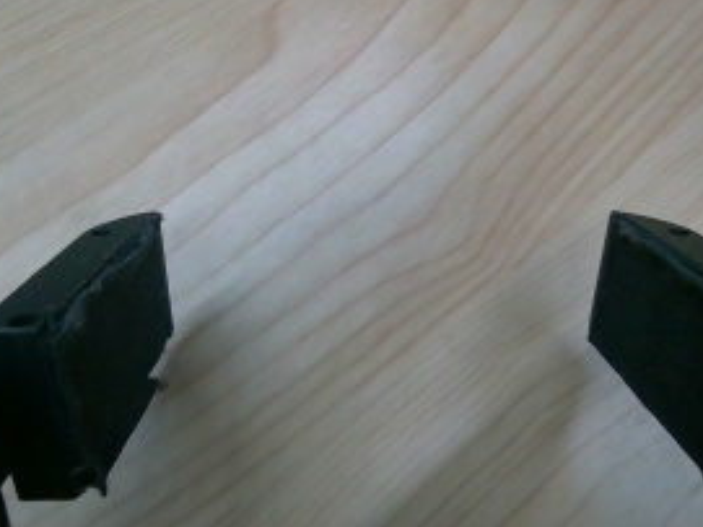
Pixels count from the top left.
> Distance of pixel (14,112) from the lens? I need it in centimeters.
Seen from the camera, pixel (14,112) lies at a depth of 12.2 centimeters.
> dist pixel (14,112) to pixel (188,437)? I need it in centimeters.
The segment joining pixel (14,112) and pixel (188,437) has a length of 8.2 centimeters.
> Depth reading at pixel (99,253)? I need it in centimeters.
The z-distance from the camera to pixel (99,253) is 7.7 centimeters.
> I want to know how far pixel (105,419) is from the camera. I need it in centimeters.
The camera is separated from pixel (105,419) by 7.2 centimeters.
